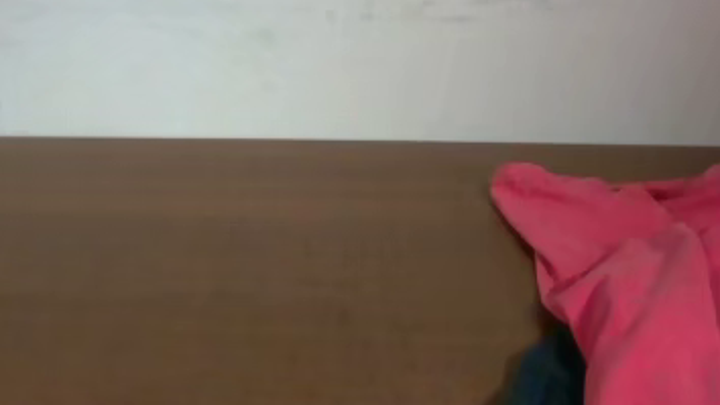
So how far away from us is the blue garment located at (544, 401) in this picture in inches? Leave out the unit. 13.4
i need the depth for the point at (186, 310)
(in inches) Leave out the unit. 15.8
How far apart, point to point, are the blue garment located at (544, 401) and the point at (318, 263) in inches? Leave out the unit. 6.8
